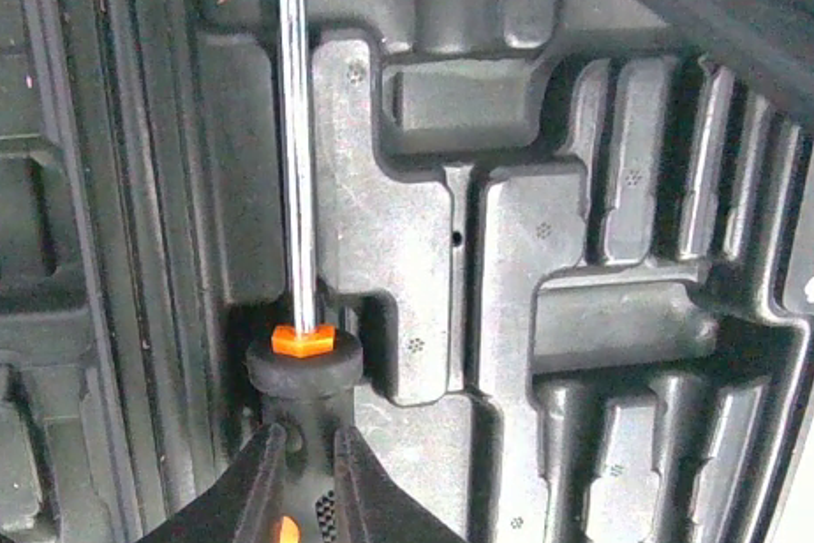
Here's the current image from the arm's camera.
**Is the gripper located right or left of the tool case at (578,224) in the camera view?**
left

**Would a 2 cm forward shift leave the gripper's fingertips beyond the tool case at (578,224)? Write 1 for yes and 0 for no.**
0

